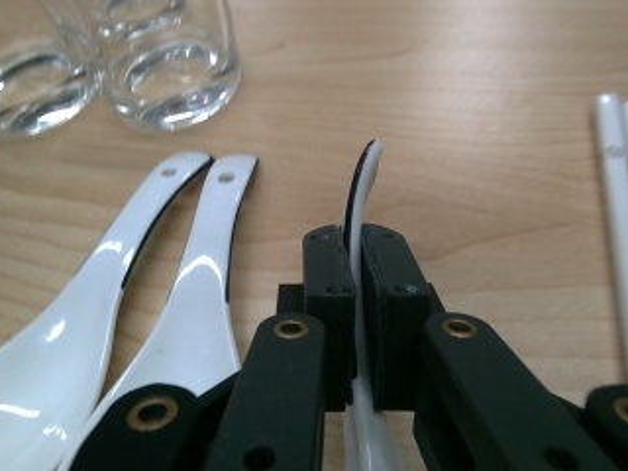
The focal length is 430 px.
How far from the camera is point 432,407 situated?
0.071 meters

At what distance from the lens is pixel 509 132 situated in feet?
0.543

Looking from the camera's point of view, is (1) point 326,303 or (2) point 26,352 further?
(2) point 26,352

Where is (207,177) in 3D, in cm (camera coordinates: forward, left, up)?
(16.7, 4.2, 2.3)

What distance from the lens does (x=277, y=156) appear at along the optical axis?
0.172 metres

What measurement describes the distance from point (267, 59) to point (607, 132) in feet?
0.494

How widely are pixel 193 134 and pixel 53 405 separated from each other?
0.117 meters

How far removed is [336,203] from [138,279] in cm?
7.4

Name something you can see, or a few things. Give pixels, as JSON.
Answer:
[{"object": "white spoon", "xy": [362, 193]}]

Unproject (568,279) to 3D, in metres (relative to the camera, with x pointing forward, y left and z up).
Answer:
(0.128, -0.077, -0.013)

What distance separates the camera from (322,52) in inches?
8.30

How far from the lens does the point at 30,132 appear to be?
196 millimetres

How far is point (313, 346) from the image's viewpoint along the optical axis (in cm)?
6.6

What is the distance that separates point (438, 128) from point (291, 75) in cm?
7.6

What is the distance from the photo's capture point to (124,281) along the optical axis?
0.428 ft

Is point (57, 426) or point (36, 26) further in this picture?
point (36, 26)

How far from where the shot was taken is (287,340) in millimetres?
68
